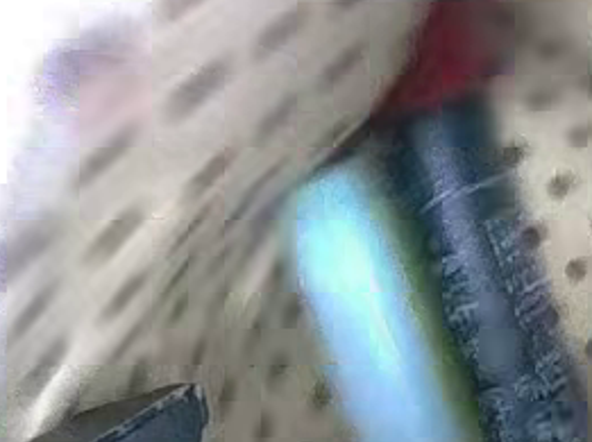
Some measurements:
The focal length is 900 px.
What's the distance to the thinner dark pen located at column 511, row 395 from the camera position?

Close to 13.4 centimetres.

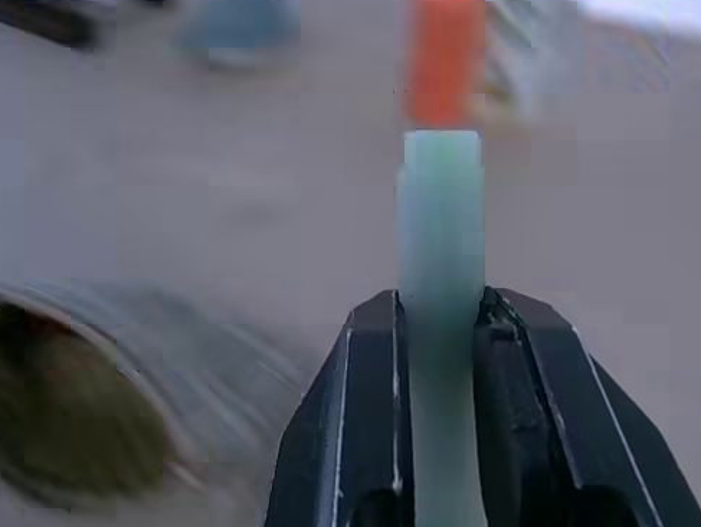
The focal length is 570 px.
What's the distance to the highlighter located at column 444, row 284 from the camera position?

Close to 8.9 centimetres.

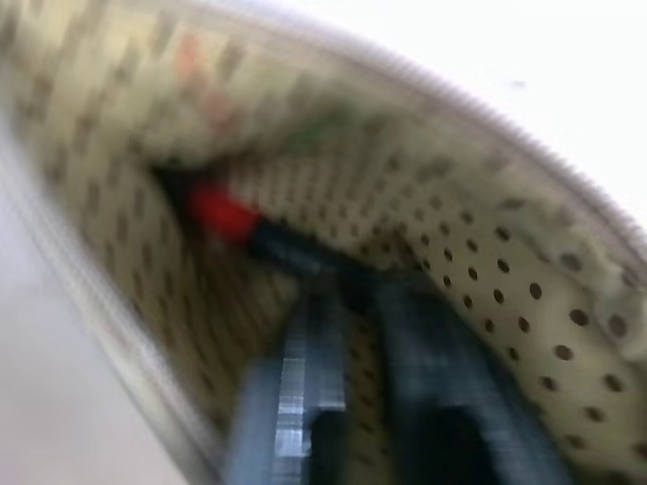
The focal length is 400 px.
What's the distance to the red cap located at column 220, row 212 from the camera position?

Close to 12.6 centimetres.

